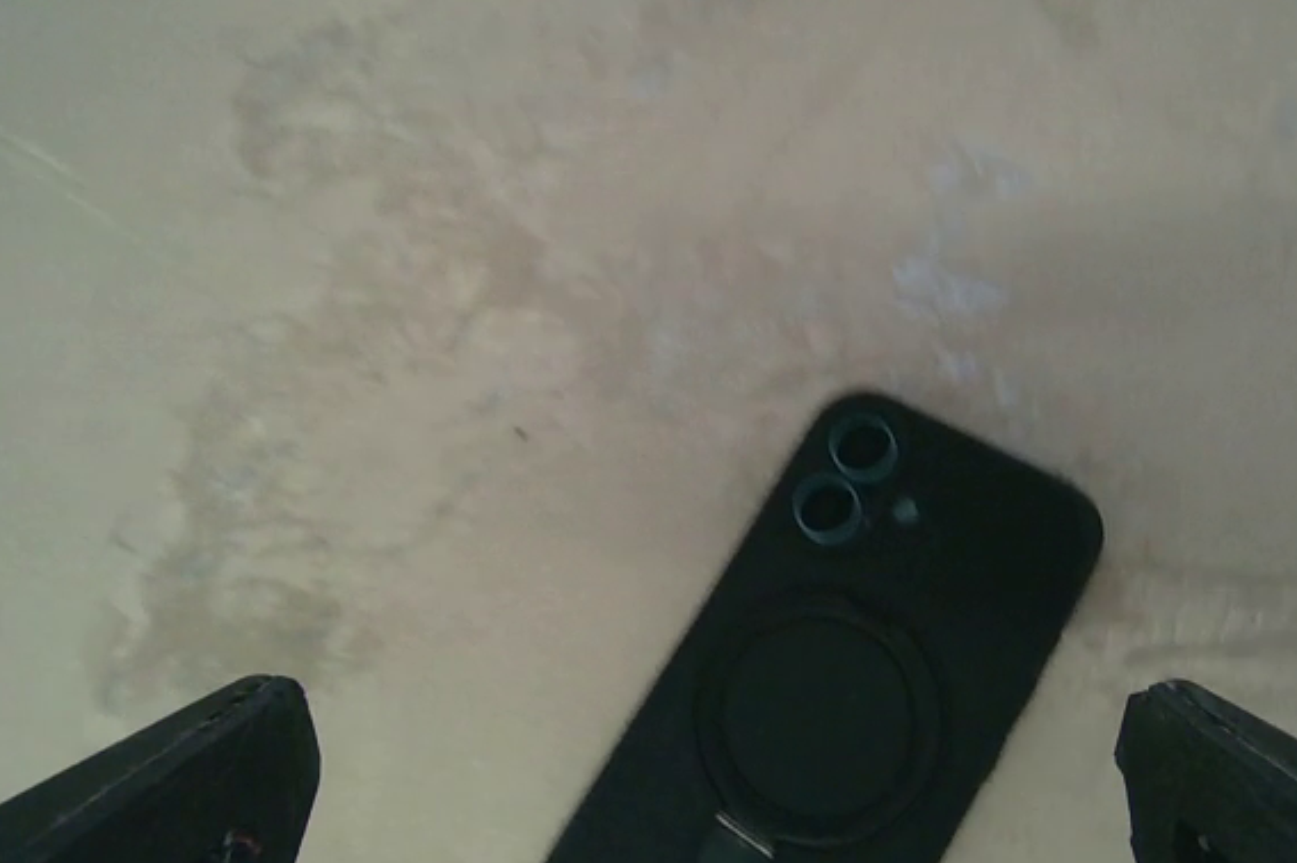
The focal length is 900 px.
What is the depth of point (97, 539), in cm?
28.9
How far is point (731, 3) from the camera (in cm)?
30.2
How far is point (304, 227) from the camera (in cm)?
31.6
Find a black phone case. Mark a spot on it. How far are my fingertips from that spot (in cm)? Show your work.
Where the fingertips would meet: at (716, 733), depth: about 9.6 cm
Black phone case: at (763, 827), depth: about 19.6 cm
Ahead = object depth - fingertip depth = 19.6 - 9.6 = 10.0 cm
Right of the fingertips: about 1.1 cm
Down from the fingertips: about 5.6 cm
Straight-line distance = sqrt(ahead^2 + right^2 + down^2) = sqrt(10.0^2 + 1.1^2 + 5.6^2) = 11.5 cm
